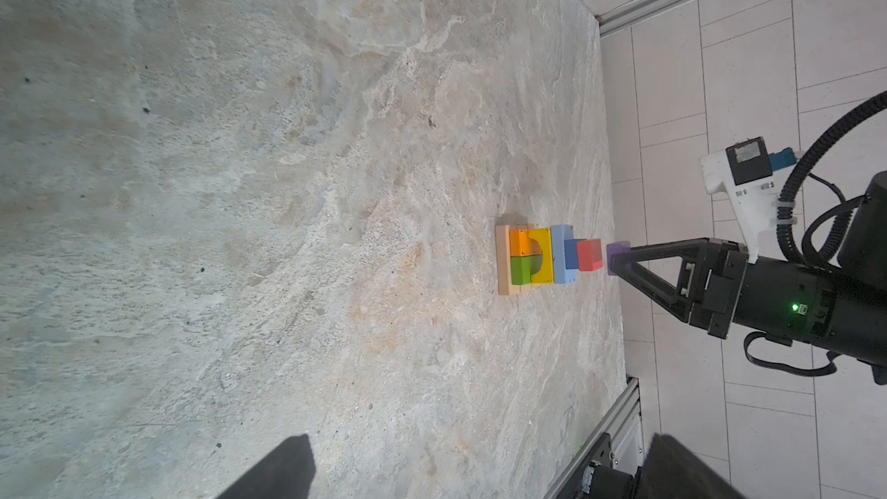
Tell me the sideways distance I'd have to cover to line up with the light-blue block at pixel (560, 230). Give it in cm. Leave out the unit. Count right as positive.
9.3
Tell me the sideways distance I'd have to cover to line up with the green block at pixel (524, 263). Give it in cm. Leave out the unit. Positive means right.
5.5
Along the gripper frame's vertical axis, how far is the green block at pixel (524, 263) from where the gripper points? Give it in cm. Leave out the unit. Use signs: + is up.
-11.0
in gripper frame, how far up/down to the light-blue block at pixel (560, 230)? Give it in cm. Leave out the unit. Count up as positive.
-7.3
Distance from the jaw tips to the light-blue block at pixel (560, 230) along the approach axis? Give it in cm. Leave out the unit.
29.8
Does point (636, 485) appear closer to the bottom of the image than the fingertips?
yes
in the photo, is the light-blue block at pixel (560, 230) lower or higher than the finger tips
higher
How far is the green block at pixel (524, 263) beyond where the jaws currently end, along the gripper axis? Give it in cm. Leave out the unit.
29.5
